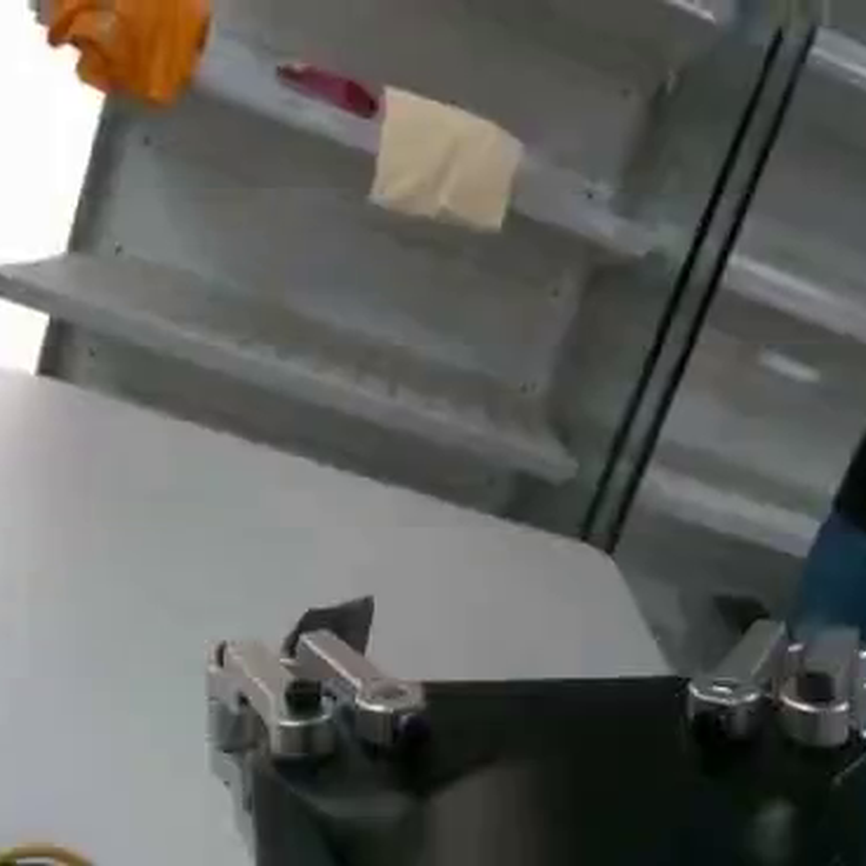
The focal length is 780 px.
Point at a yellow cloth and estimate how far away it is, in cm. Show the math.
Location: (450, 158)
Edges: (381, 145), (513, 182)
Size in pixels = √((513 − 381)² + (182 − 145)²) = 137 px
True size ≈ 18.9 cm
Distance from the camera = focal length × true size ÷ size in pixels = 780 × 18.9 ÷ 137 = 107.6 cm
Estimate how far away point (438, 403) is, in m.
1.25
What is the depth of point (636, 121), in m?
1.47
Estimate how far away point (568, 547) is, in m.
0.67
